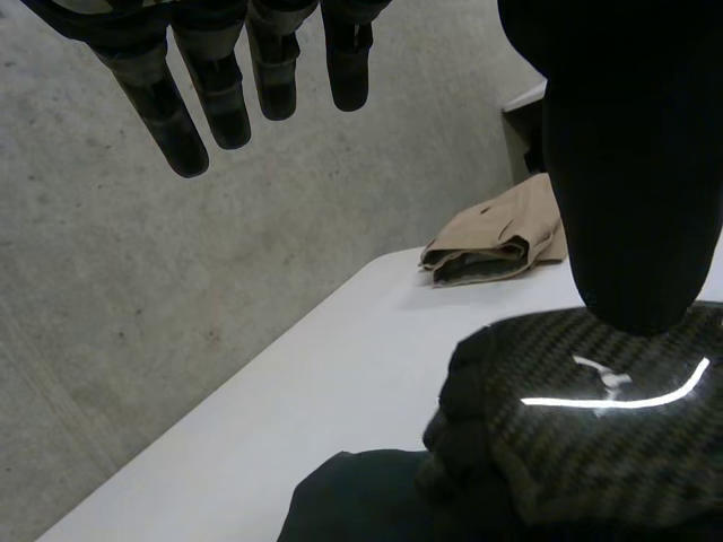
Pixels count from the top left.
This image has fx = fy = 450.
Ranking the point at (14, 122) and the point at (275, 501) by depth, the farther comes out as the point at (14, 122).
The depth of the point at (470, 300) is 590 millimetres.
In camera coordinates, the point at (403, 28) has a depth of 1235 millimetres.
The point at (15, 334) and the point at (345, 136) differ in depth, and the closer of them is the point at (15, 334).
